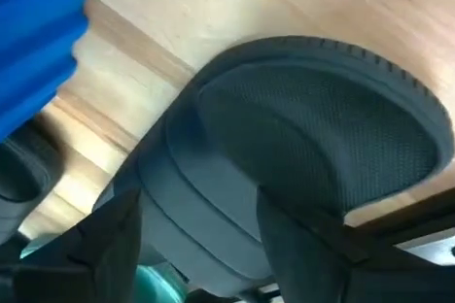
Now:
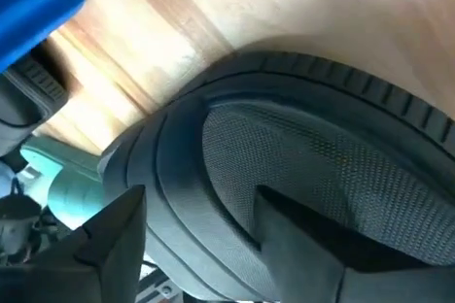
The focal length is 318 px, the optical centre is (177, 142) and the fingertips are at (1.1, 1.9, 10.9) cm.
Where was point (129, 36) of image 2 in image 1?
[113, 86]
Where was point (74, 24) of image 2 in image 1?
[68, 93]
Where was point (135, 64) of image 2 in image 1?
[119, 109]
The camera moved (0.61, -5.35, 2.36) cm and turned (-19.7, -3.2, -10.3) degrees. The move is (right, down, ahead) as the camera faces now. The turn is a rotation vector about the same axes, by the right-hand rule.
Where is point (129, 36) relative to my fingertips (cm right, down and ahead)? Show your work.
Match in image 1: (113, 86)
Lens distortion: small
With the camera's turn undone = (113, 86) rotated by (19.7, 3.2, 10.3) degrees = (147, -49)
Parallax in y = -49 - 36 = -85 px
Pixels from centre = -49 - 142 = -191 px
Depth = (focal length * move down - pixels from centre * move ahead) / parallax = (318 * (-5.35) - (-191) * 2.36) / (-85) = (-1701.3 - (-450.76)) / (-85) = -1250.54 / (-85) = 14.7 cm
Right of the camera = (x - centre x) * depth / focal length = (129 - 177) * 14.7 / 318 = -2.2 cm
Down from the camera = (y - centre y) * depth / focal length = (36 - 142) * 14.7 / 318 = -4.9 cm
From the fingertips = (right, down, depth) - fingertips = (-2.2, -4.9, 14.7) - (1.1, 1.9, 10.9) = (-3.3, -6.8, 3.8) cm
Between the fingers? no
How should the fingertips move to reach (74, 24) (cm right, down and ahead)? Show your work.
Match in image 1: (68, 93)
Lens distortion: small
With the camera's turn undone = (68, 93) rotated by (19.7, 3.2, 10.3) degrees = (97, -48)
Parallax in y = -48 - 24 = -72 px
Pixels from centre = -48 - 142 = -190 px
Depth = (focal length * move down - pixels from centre * move ahead) / parallax = (318 * (-5.35) - (-190) * 2.36) / (-72) = (-1701.3 - (-448.4)) / (-72) = -1252.9 / (-72) = 17.4 cm
Right of the camera = (x - centre x) * depth / focal length = (74 - 177) * 17.4 / 318 = -5.6 cm
Down from the camera = (y - centre y) * depth / focal length = (24 - 142) * 17.4 / 318 = -6.5 cm
From the fingertips = (right, down, depth) - fingertips = (-5.6, -6.5, 17.4) - (1.1, 1.9, 10.9) = (-6.7, -8.4, 6.5) cm
Between the fingers? no
